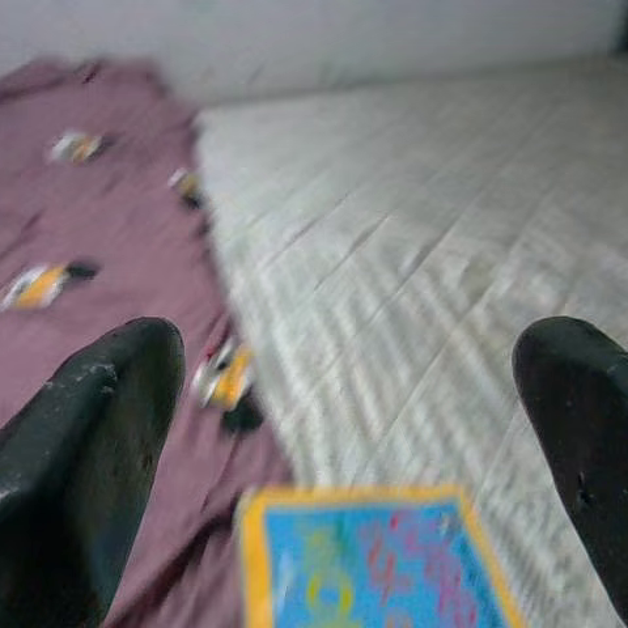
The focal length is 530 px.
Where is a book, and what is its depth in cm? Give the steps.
Position in the image: (373, 556)
Opposite edges: (242, 556), (495, 556)
Apparent size = 495 - 242 = 253 px
Physical size ≈ 18.3 cm
Depth = focal length × physical size / apparent size = 530 × 18.3 / 253 = 38.3 cm
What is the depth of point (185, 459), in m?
0.443
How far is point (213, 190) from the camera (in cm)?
91.5
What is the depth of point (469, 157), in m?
0.963
